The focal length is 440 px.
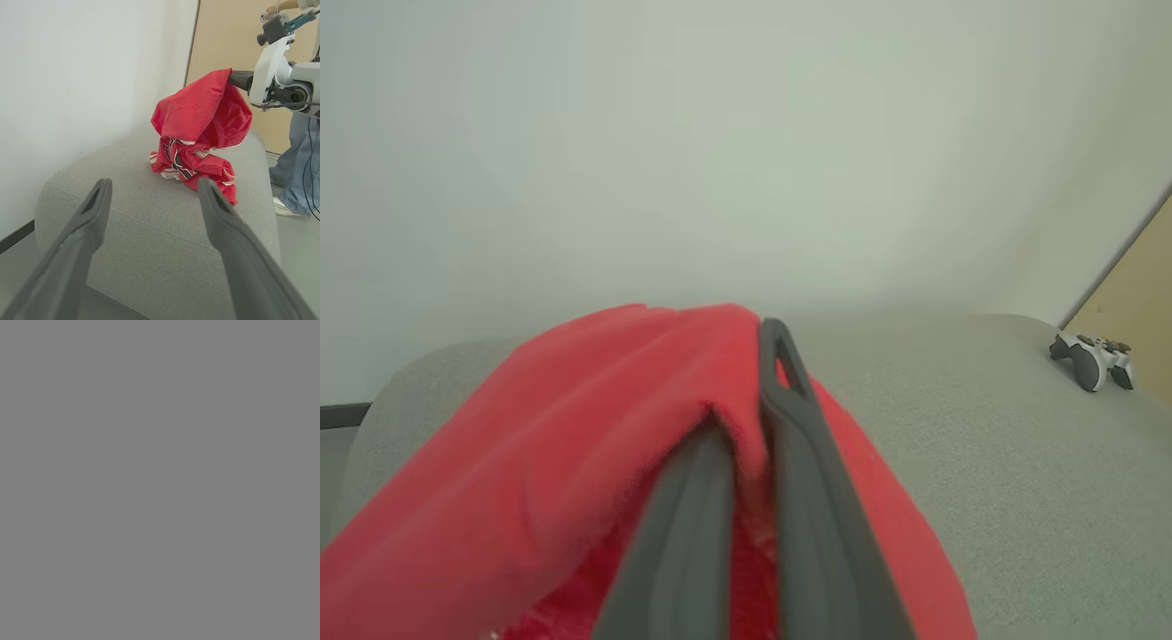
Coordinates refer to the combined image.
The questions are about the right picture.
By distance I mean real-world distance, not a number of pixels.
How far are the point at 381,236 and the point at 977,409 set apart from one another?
781 mm

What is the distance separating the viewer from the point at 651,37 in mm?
544

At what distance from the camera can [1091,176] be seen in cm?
96.8

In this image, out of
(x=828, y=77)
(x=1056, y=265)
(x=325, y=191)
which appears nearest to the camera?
(x=325, y=191)

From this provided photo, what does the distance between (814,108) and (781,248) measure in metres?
0.229

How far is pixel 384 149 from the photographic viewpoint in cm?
50.7

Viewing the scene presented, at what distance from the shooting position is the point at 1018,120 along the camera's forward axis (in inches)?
31.74

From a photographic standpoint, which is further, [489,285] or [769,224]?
[769,224]

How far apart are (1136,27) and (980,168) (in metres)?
0.324

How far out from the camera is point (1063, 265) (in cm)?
115.0

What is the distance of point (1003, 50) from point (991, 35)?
0.040 metres

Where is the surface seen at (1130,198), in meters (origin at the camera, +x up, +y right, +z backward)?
(0.287, 0.909, -1.064)

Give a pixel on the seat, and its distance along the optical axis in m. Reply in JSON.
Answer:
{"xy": [1008, 462], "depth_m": 0.450}

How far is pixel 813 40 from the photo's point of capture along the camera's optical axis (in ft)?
1.989

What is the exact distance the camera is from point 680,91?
591 mm

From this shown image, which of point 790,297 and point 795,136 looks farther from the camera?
point 790,297

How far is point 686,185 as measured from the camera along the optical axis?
67.2cm

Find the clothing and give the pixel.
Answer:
(563, 427)

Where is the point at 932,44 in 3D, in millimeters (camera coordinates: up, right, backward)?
(395, 267, -663)
